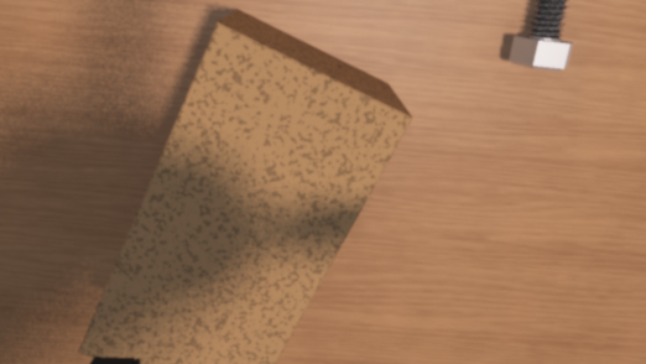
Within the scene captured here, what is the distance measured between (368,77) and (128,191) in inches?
5.55

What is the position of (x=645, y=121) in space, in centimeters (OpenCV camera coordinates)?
(16.6, -3.1, 31.6)

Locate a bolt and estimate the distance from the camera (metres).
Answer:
(545,34), 0.280 metres

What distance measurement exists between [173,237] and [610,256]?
0.242 meters

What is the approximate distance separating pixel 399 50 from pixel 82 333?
241mm

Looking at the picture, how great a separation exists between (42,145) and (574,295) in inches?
11.99

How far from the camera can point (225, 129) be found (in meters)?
0.234

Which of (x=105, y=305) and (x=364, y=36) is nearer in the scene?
(x=105, y=305)

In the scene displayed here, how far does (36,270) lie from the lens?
1.096 feet

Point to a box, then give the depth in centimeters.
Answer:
(244, 211), 24.6 centimeters

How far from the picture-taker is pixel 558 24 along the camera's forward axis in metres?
0.280

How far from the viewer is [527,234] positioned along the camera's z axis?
1.102 ft

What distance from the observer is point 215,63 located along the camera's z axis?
226 mm

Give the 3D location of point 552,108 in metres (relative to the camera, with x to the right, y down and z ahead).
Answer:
(0.117, -0.038, 0.312)

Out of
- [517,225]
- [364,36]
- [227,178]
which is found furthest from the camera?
[517,225]

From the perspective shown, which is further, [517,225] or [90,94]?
[517,225]

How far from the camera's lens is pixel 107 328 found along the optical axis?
0.263 m

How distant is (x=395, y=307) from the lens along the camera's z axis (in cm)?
34.9

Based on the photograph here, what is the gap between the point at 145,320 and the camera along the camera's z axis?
0.262m
